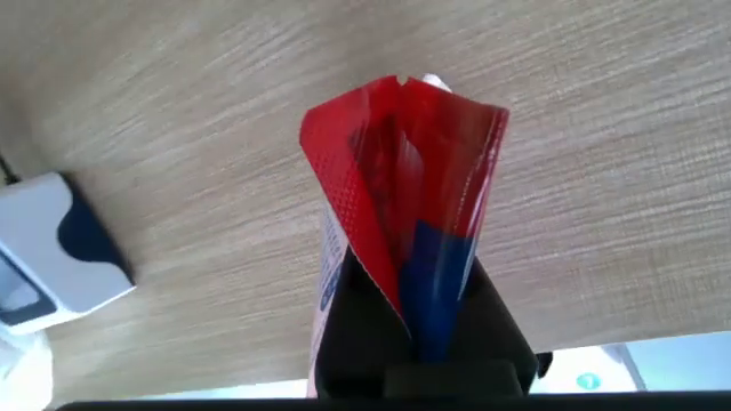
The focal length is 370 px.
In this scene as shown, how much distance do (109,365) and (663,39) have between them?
502mm

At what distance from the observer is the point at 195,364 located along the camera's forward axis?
1.076 feet

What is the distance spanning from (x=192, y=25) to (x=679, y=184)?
268mm

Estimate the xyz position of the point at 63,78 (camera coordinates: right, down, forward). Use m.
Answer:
(-0.215, -0.089, 0.262)

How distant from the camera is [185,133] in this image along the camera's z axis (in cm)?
24.5

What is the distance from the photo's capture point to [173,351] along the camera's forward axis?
1.087 ft

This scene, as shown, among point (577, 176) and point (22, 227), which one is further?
point (22, 227)

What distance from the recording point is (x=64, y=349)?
15.42 inches

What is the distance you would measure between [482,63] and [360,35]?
6.3cm

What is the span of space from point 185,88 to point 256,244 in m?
0.111

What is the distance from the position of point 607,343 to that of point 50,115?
40.7 cm

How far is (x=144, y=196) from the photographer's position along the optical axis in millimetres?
276

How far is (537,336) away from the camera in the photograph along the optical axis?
0.218 m

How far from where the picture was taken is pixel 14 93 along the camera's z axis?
282mm

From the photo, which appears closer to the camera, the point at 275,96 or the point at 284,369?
the point at 275,96

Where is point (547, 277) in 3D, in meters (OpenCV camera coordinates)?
(0.100, 0.041, 0.203)

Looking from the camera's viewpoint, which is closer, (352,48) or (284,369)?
(352,48)

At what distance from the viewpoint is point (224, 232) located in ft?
0.866

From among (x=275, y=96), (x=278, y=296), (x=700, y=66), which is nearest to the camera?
(x=700, y=66)

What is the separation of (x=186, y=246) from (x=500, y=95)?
0.240m

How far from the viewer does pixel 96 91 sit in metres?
0.257

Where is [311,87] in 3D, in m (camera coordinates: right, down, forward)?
(-0.030, -0.065, 0.207)

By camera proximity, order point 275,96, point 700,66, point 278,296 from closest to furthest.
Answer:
point 700,66 → point 275,96 → point 278,296
